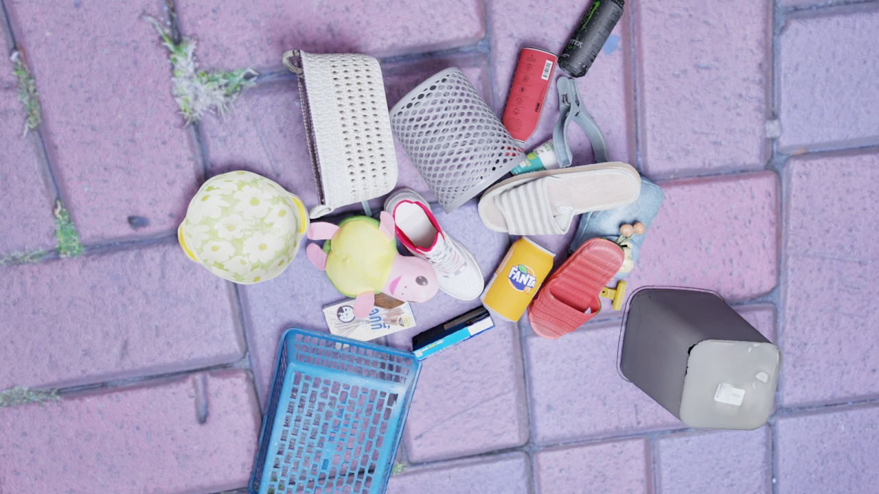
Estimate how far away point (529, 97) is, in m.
1.02
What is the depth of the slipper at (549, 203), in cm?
103.4
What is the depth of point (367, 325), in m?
1.12
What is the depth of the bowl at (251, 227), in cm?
106.0
